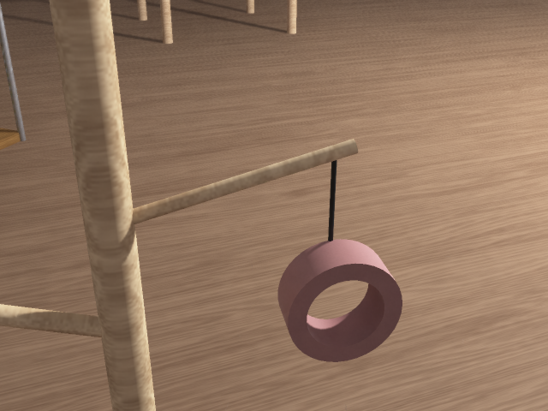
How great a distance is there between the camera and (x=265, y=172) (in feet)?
0.76

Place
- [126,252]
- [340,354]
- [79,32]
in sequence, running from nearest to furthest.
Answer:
[79,32], [126,252], [340,354]

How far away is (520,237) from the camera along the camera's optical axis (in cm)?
77.4

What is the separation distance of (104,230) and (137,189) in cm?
69.1

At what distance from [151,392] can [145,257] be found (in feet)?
1.56

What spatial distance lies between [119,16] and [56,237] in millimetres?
1556

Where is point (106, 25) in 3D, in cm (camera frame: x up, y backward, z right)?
(5.7, -19.6, -5.2)

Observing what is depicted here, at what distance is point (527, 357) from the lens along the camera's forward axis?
0.57 metres

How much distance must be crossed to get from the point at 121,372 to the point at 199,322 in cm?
37.4

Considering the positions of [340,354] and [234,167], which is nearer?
[340,354]

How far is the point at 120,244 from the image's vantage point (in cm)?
22.7

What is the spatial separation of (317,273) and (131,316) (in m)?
0.07

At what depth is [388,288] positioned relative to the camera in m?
0.24

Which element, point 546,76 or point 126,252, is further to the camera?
point 546,76

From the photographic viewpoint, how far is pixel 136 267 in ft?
0.78

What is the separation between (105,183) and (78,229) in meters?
0.61

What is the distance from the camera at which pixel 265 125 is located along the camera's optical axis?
45.14 inches

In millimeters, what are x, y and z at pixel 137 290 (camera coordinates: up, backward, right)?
(-33, -241, -53)

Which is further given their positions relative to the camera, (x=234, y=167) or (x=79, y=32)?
(x=234, y=167)

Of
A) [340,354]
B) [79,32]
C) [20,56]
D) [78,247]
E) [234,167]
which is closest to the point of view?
[79,32]

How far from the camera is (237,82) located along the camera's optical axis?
1.40m

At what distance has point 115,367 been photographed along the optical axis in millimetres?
251

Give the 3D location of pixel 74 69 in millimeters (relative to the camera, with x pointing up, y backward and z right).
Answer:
(43, -197, -63)
